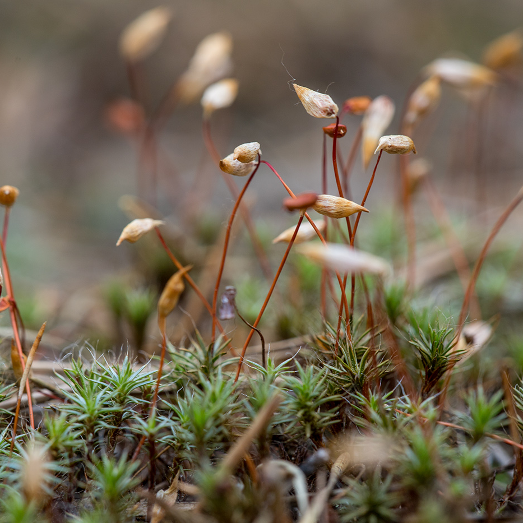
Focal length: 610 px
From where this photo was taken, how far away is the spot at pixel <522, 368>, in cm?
6.6

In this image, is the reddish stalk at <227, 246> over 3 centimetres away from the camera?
Yes

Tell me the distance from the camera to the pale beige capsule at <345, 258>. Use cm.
4.0

